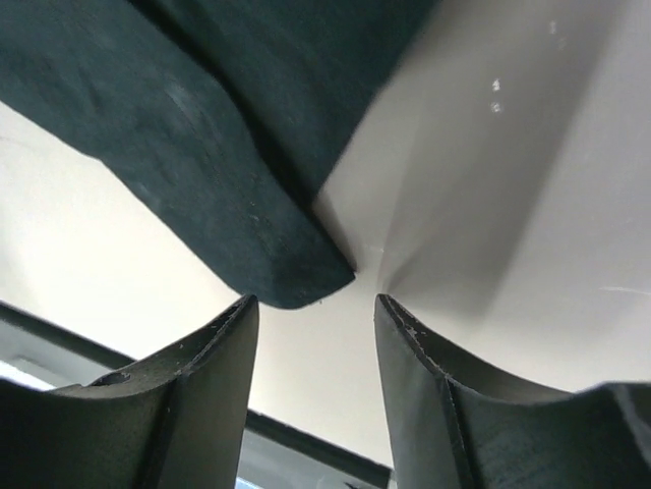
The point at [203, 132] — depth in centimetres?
Close to 12.8cm.
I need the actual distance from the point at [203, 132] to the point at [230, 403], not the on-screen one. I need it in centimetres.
I get 8.2cm.
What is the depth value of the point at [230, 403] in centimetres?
10.1cm or so.
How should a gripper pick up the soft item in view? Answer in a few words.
Pinch an edge and lift gently.
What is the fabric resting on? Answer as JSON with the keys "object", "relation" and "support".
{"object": "dark fabric", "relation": "on", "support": "pale table"}
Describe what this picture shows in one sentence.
Two dark gripper fingers are open near the end of a folded piece of dark fabric lying on a pale, smooth surface.
